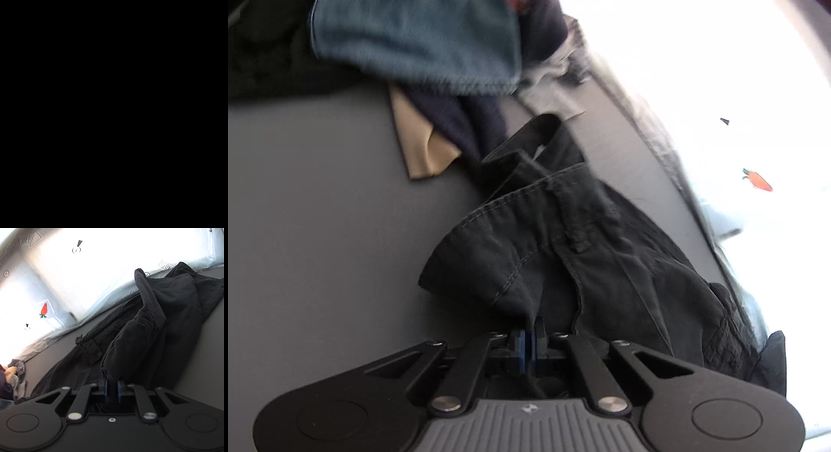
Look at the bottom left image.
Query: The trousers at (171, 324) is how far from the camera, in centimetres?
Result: 30.1 cm
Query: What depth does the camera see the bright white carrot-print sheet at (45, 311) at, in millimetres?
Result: 475 mm
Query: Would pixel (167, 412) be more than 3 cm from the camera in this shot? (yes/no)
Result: yes
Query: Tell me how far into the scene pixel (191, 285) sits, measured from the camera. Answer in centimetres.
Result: 33.6 cm
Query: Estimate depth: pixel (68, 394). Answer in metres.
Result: 0.081 m
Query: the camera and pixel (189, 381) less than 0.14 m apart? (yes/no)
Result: no
